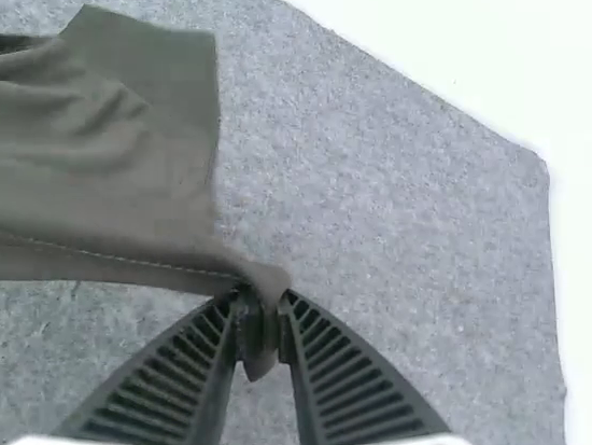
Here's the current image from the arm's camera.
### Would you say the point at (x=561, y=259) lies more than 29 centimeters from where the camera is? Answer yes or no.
yes

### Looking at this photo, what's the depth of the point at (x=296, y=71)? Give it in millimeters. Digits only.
481

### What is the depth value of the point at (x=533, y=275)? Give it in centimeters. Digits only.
53.7

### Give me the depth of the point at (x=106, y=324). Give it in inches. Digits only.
12.7

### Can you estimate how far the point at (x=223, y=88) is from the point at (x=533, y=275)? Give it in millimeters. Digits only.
381

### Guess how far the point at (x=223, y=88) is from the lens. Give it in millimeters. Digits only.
432

